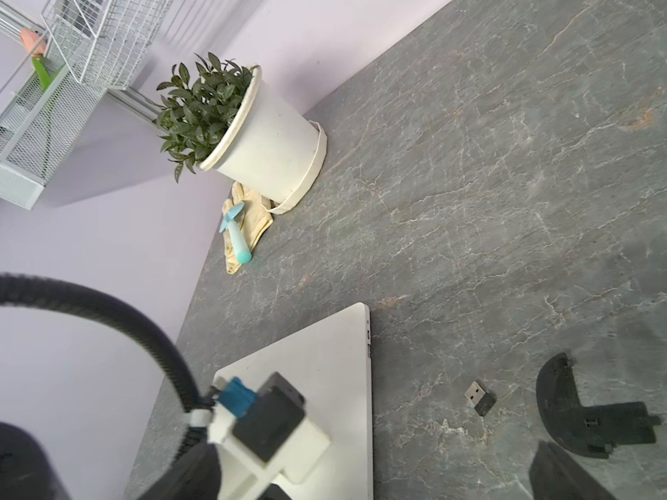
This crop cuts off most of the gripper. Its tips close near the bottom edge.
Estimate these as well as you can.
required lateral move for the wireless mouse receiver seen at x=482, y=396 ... right
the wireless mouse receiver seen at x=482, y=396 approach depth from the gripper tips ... 4.8 inches
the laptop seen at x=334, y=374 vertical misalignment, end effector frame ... 6.1 inches down
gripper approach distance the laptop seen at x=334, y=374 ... 7.9 inches
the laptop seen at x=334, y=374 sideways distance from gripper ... 1.5 inches left
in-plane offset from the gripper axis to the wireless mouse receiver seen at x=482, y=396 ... 3.0 inches right, then 3.9 inches down
